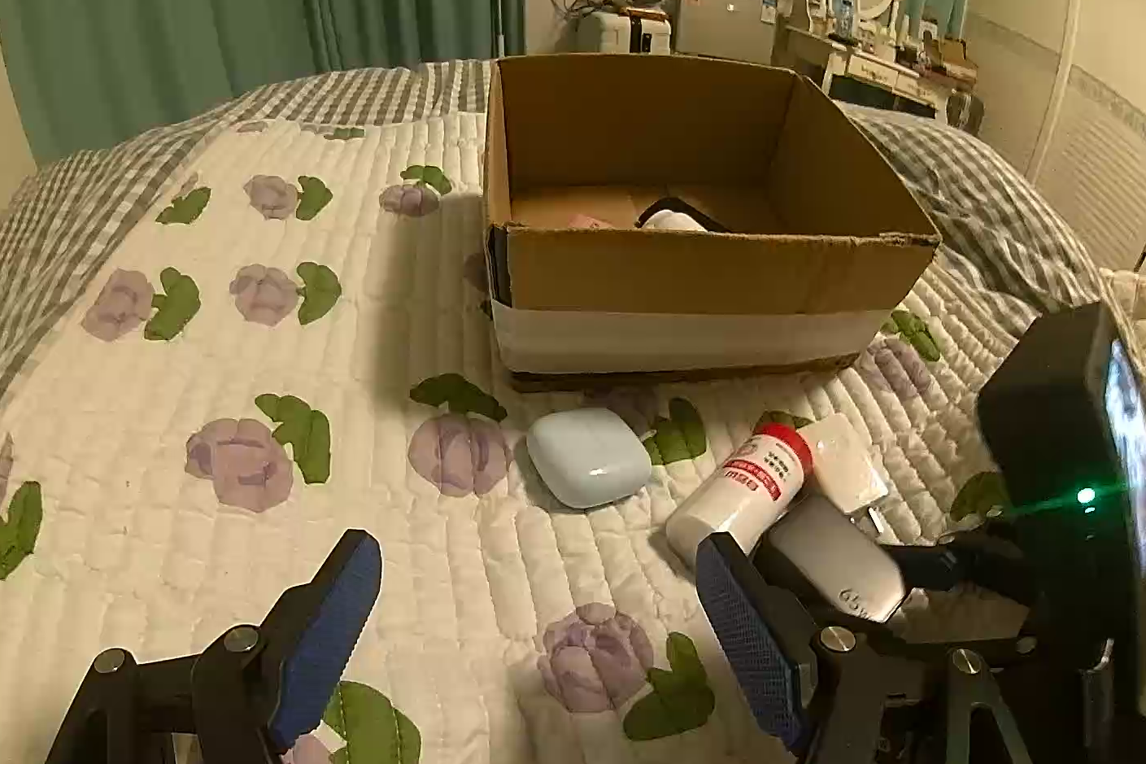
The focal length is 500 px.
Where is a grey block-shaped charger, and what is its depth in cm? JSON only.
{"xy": [838, 566], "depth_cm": 16.8}
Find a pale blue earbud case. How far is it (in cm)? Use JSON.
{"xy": [587, 456], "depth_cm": 21.3}
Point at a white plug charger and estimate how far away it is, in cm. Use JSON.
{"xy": [843, 460], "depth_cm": 21.8}
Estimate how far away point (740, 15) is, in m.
1.319
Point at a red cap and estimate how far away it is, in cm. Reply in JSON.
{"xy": [789, 438], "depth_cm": 21.4}
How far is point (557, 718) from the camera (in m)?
0.141
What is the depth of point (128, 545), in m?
0.115
